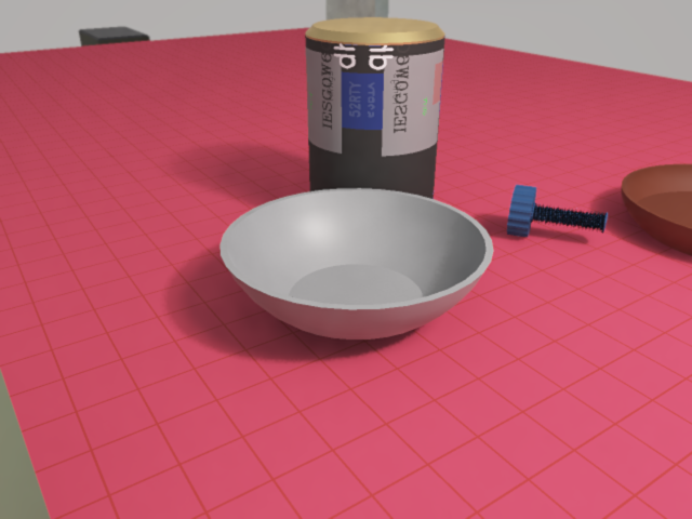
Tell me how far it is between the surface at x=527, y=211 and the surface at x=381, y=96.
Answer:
10.1 centimetres.
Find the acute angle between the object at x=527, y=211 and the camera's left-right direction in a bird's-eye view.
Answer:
22°.
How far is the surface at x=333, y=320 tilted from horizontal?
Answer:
63°.
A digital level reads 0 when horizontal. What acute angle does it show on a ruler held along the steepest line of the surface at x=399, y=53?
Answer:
90°.
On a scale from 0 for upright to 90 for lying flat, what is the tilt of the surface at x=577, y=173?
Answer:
90°.
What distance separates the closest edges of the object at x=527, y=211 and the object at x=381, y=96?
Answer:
4.5 centimetres.
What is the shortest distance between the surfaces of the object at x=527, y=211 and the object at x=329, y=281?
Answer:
5.0 centimetres.
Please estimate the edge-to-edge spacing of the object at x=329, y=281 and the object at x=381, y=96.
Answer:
0.6 centimetres.
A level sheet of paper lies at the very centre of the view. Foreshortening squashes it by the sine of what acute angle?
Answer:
28°.
